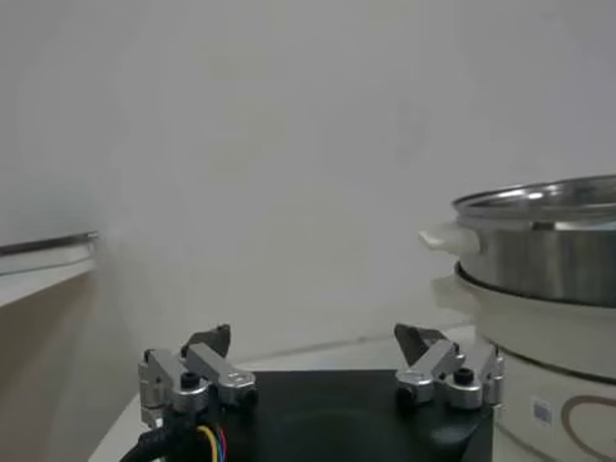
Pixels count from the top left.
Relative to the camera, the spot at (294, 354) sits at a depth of 67.5 cm.
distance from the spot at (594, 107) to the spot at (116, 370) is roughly 87.9 cm
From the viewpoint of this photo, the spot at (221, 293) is 66.1 cm away.
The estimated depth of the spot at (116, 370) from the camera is 65.9 cm.
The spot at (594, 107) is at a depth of 66.8 cm.
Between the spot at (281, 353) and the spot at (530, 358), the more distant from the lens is the spot at (281, 353).
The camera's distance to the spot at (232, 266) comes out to 65.7 cm.
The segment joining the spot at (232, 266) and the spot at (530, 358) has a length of 43.7 cm.
